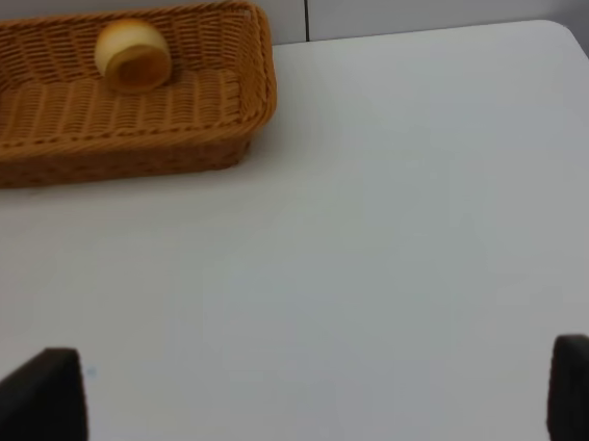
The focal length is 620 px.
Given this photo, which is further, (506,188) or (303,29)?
(303,29)

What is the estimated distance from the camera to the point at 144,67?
2.008 ft

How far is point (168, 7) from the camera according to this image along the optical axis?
0.607m

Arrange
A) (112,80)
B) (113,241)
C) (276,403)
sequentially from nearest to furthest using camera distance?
(276,403) → (113,241) → (112,80)

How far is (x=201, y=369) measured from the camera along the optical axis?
414 millimetres

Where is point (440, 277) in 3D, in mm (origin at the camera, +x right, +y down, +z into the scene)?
(105, 41, 450)

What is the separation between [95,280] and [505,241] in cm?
30.6

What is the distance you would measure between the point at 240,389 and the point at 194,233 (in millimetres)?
141

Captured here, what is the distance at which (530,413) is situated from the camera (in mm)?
378

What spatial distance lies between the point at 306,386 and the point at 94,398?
0.137 meters

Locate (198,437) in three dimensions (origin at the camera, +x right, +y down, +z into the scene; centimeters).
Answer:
(-5.8, 13.1, 38.4)

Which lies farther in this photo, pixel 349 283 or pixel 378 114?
pixel 378 114

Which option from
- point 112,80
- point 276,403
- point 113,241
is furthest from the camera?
point 112,80

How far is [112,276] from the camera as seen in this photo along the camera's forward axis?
0.471 meters

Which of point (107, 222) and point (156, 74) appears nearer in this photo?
point (107, 222)

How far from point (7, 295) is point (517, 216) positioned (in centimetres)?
38.7

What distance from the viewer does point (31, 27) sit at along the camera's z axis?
2.029 feet

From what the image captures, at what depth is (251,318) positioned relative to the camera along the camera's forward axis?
1.436ft

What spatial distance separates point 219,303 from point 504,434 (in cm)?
20.3

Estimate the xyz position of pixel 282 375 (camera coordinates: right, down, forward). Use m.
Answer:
(-0.008, 0.100, 0.407)

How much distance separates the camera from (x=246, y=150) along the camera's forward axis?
529mm

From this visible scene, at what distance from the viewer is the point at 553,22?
2.157 feet

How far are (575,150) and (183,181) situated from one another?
13.03 inches
